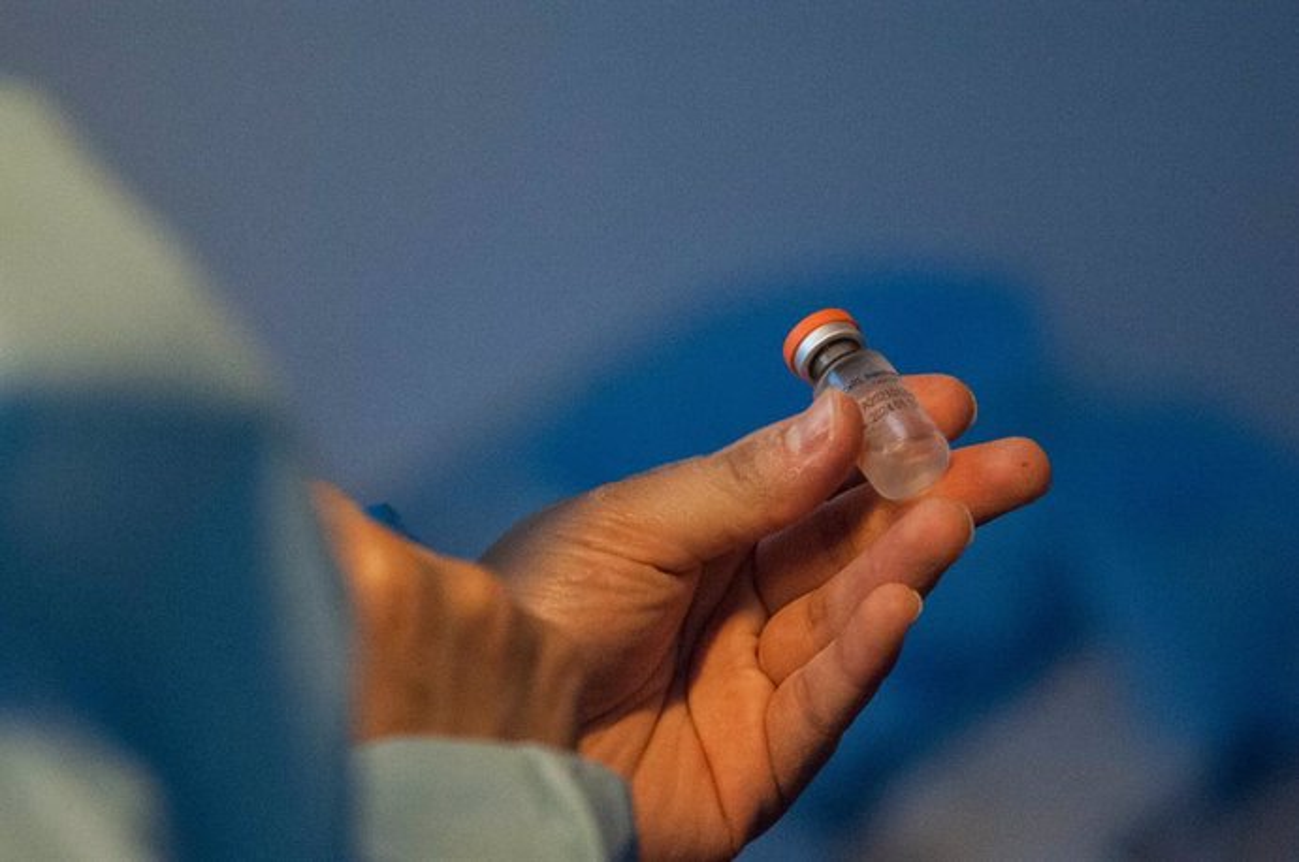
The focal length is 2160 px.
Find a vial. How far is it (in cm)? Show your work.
Location: (878, 398)
Opposite edges: (808, 315), (929, 486)
Apparent size = sqrt((929 - 808)**2 + (486 - 315)**2) = 209 px
Actual size ~ 3.8 cm
Depth = focal length * actual size / apparent size = 2160 * 3.8 / 209 = 39.3 cm
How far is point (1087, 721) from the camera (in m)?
0.424
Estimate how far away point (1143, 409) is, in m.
0.441
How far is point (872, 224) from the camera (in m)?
0.469
